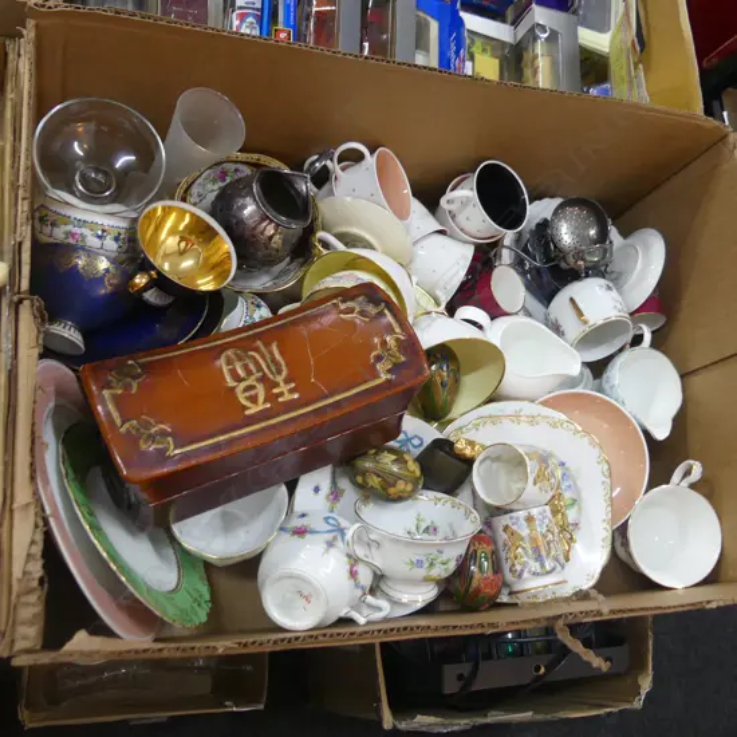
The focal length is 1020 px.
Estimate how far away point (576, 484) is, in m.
0.814
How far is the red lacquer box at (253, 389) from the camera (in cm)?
78.1
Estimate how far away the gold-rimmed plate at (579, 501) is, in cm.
82.3
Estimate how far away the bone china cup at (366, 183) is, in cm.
84.6
